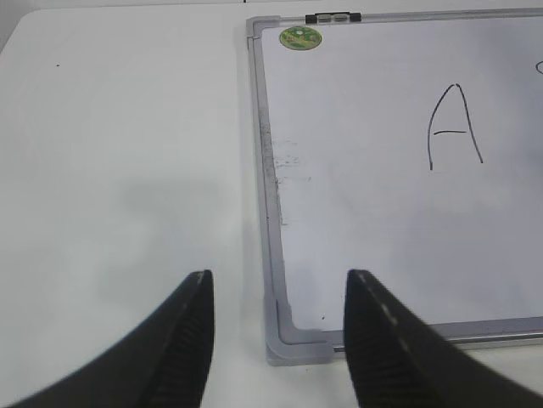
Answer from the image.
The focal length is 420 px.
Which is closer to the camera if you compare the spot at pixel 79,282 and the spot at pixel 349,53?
spot at pixel 79,282

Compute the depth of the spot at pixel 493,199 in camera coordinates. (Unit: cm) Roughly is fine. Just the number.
38

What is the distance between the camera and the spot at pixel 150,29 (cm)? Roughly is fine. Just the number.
57

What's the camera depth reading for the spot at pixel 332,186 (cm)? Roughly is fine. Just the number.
39

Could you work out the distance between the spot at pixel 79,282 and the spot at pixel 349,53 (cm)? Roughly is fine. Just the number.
39

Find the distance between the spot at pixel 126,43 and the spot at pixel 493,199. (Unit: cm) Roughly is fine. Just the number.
47

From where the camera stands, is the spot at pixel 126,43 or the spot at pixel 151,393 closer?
spot at pixel 151,393

